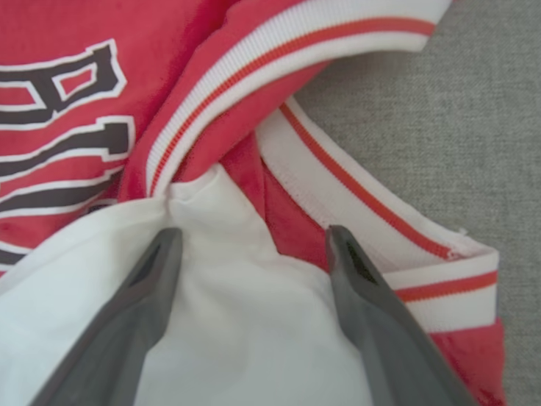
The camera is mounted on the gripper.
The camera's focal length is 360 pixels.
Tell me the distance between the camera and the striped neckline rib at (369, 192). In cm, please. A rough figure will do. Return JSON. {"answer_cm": 11}
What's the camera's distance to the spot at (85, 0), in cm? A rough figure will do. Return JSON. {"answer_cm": 13}
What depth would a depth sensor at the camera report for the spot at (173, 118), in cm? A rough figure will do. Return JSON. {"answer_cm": 11}
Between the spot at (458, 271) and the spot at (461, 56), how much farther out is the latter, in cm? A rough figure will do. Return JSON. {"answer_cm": 2}
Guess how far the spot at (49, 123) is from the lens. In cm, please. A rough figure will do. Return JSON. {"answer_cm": 12}
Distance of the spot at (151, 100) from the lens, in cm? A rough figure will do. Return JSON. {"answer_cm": 11}
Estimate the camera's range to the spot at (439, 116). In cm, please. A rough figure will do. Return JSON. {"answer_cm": 12}
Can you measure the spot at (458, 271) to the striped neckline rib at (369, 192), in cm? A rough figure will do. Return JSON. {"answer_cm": 3}
